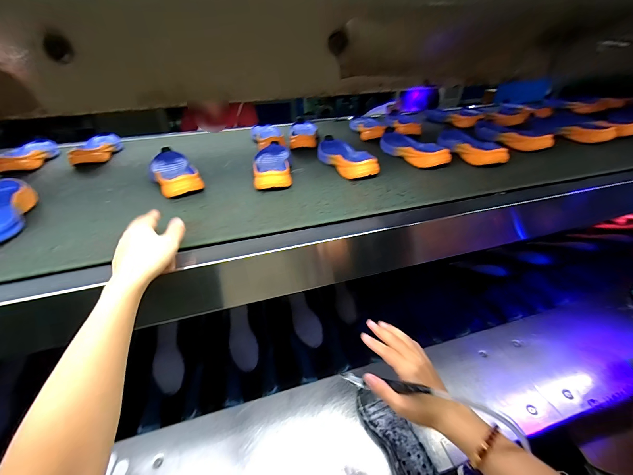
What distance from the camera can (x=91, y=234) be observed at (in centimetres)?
46.6

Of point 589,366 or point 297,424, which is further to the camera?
point 589,366

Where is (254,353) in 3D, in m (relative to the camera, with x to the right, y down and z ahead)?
(-0.165, 0.307, 0.747)

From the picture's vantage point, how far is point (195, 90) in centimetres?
20.0

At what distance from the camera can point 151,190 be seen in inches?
23.38

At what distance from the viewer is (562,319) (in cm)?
85.0

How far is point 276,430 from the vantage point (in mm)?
577

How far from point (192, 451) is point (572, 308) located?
1.118 meters

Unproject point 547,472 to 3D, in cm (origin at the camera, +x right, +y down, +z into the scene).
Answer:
(24.0, 24.4, 29.4)

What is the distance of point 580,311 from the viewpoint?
874mm

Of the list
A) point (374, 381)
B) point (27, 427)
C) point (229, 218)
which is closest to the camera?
point (27, 427)

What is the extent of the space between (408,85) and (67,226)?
581 mm

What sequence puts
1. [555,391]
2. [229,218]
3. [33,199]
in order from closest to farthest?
[229,218], [33,199], [555,391]

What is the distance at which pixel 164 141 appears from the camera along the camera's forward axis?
87.9 cm

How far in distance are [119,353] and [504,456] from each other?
418 mm

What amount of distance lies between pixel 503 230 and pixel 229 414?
0.969 meters

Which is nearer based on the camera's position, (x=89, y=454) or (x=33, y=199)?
(x=89, y=454)

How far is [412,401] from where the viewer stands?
343 millimetres

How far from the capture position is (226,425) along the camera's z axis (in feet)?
1.912

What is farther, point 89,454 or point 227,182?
point 227,182

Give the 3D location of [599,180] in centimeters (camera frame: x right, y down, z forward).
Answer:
(68.1, -13.7, 67.8)

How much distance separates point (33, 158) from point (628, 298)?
1.778 metres

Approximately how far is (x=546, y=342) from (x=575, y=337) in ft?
0.365
